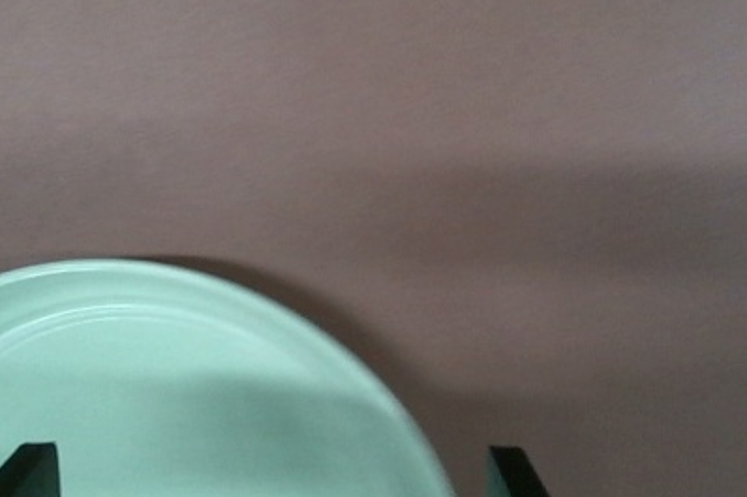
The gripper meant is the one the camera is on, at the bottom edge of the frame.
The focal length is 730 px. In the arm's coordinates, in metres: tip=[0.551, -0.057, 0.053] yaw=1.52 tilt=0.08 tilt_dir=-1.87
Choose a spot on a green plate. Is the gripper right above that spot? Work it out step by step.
Green plate: at (182, 411)
Where the gripper would land: (296, 409)
Gap right in the image ~ -0.035 m
Gap up in the image ~ -0.002 m
Image right, in the arm's axes = (cos(yaw), sin(yaw)) = (cos(1.52), sin(1.52)) = (0.051, 0.999)
Image up, in the arm's axes = (-sin(yaw), cos(yaw)) = (-0.999, 0.051)
Move = gap right * image right + gap up * image up = -0.035 * (0.051, 0.999) + (-0.002) * (-0.999, 0.051) = (0.000, -0.035) m
Target = tip + move = (0.551, -0.057) + (0.000, -0.035) = (0.551, -0.092) m
Length of the move = sqrt(0.000**2 + (-0.035)**2) = 0.035 m
Lined up (within 0.02 m)? 0.035 >= 0.02, so no
